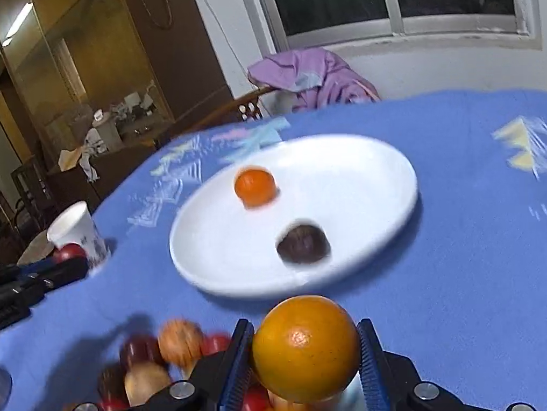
required jaw opening for the big orange at pixel (305, 342): 0.03 meters
point-to-point distance the big orange at pixel (305, 342)–the white oval plate at pixel (353, 187): 0.28 meters
farther from camera (the white oval plate at pixel (353, 187) vs the big orange at pixel (305, 342)): The white oval plate
